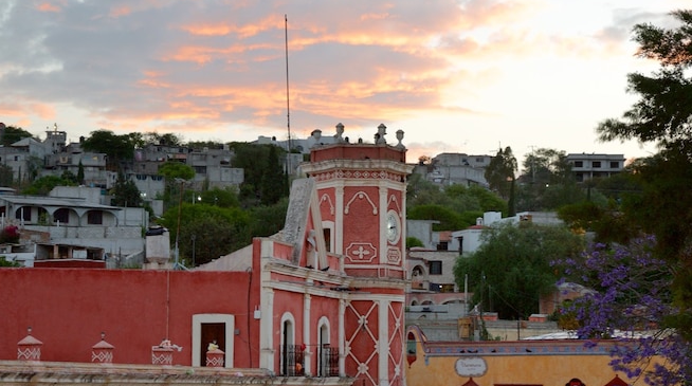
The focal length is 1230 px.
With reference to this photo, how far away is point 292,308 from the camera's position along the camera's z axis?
102ft

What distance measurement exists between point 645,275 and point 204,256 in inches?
2075

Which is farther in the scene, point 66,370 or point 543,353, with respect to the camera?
point 543,353

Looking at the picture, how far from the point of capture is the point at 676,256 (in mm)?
17761

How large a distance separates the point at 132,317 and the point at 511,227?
4646cm

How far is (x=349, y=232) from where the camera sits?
35.0 meters

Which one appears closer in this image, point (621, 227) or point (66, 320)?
point (621, 227)

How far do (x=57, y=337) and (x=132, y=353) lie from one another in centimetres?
171

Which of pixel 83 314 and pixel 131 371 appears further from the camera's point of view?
pixel 83 314

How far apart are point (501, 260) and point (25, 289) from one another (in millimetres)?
44456

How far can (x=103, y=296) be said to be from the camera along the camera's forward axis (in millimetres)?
27855

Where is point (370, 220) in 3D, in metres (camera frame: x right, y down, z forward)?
(0.71, 0.79, 35.15)

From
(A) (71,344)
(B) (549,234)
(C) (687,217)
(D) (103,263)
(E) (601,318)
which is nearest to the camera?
(C) (687,217)

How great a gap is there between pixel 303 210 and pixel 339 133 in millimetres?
5388

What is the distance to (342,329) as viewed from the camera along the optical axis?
113 feet

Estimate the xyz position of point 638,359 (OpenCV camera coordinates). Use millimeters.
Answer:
(5818, 3305, 24299)

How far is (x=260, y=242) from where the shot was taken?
1151 inches

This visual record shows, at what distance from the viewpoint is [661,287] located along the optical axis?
75.1 feet

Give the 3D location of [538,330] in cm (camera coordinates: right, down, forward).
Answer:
(833, 597, 5310)

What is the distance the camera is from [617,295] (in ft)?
76.2

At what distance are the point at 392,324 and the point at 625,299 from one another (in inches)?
390

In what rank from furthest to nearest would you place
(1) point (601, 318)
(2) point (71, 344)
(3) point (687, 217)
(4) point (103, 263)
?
(4) point (103, 263)
(2) point (71, 344)
(1) point (601, 318)
(3) point (687, 217)

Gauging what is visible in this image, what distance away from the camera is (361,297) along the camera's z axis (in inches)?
1376
